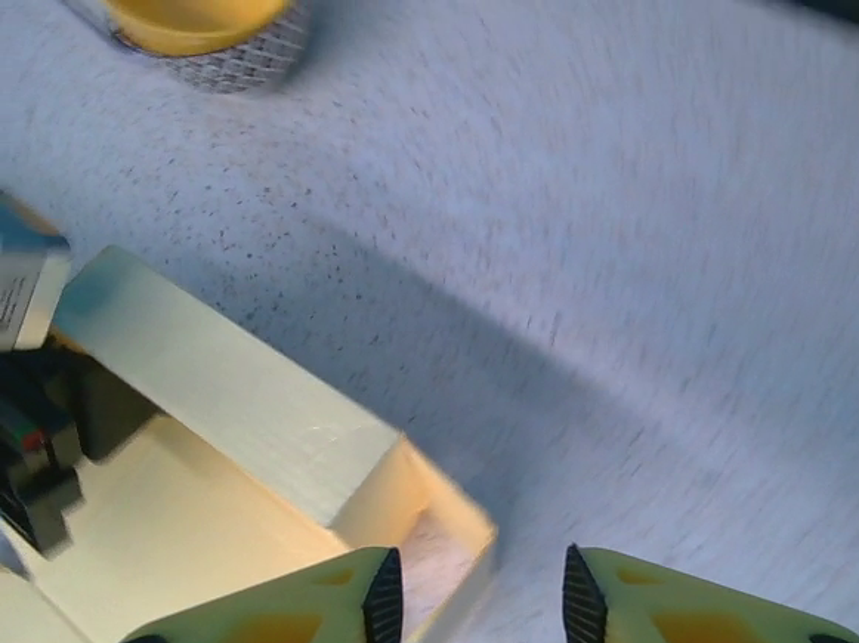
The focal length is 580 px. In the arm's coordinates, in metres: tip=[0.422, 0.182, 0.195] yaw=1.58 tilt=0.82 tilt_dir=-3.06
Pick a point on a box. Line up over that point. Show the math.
Box: pixel (257, 476)
Spot straight below the gripper: (513, 575)
Offset right in the image ≈ -0.081 m
Offset up in the image ≈ 0.031 m
Image right, in the arm's axes = (cos(yaw), sin(yaw)) = (cos(1.58), sin(1.58)) = (-0.009, 1.000)
Image up, in the arm's axes = (-sin(yaw), cos(yaw)) = (-1.000, -0.009)
Move = offset right * image right + offset up * image up = -0.081 * (-0.009, 1.000) + 0.031 * (-1.000, -0.009) = (-0.030, -0.081) m
New position = tip + move = (0.422, 0.182) + (-0.030, -0.081) = (0.392, 0.101) m
Length of the move = sqrt((-0.030)^2 + (-0.081)^2) = 0.086 m
Lined up to begin with (within 0.02 m)? 0.086 >= 0.02, so no
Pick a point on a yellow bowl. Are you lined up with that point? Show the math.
Yellow bowl: pixel (175, 28)
Spot straight below the gripper: (513, 575)
Offset right in the image ≈ -0.182 m
Offset up in the image ≈ 0.291 m
Image right, in the arm's axes = (cos(yaw), sin(yaw)) = (cos(1.58), sin(1.58)) = (-0.009, 1.000)
Image up, in the arm's axes = (-sin(yaw), cos(yaw)) = (-1.000, -0.009)
Move = offset right * image right + offset up * image up = -0.182 * (-0.009, 1.000) + 0.291 * (-1.000, -0.009) = (-0.289, -0.185) m
New position = tip + move = (0.422, 0.182) + (-0.289, -0.185) = (0.133, -0.003) m
Length of the move = sqrt((-0.289)^2 + (-0.185)^2) = 0.343 m
Lined up (within 0.02 m)? 0.343 >= 0.02, so no
